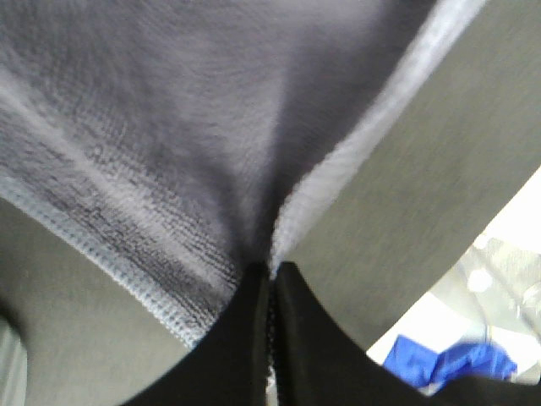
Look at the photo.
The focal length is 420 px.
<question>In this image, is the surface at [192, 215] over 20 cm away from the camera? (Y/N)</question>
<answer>N</answer>
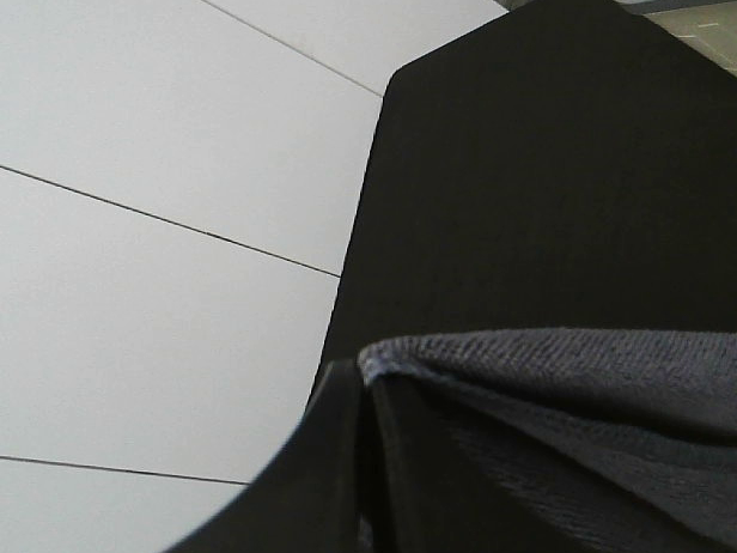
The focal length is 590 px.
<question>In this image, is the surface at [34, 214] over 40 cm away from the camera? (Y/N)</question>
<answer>Y</answer>
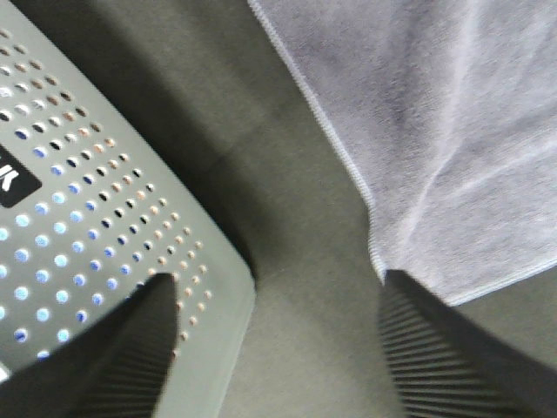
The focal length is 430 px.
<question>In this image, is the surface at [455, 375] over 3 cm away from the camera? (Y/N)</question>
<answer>Y</answer>
